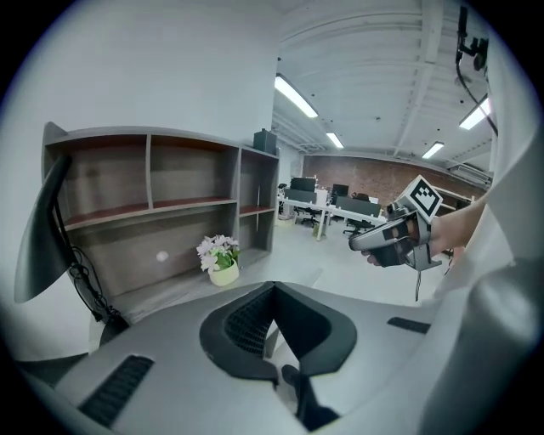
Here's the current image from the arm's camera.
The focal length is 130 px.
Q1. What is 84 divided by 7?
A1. 84 divided by 7 is 12.

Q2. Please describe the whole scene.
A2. A gripper is held over a light desk with a wooden shelf unit, a lamp and a potted plant on it. Behind it is an office with desks, monitors, a brick wall and bright ceiling lights. On the right, a person's arm reaches in with a handheld device that has a black and white marker on it.

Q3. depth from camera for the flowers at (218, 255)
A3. I'd estimate 1.5 ft.

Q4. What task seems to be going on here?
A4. Someone seems to be using handheld grippers to record a demonstration at a desk.

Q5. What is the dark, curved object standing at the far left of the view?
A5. A desk lamp

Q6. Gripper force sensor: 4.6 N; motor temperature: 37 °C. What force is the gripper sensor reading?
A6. The gripper force sensor reads 4.6 N.

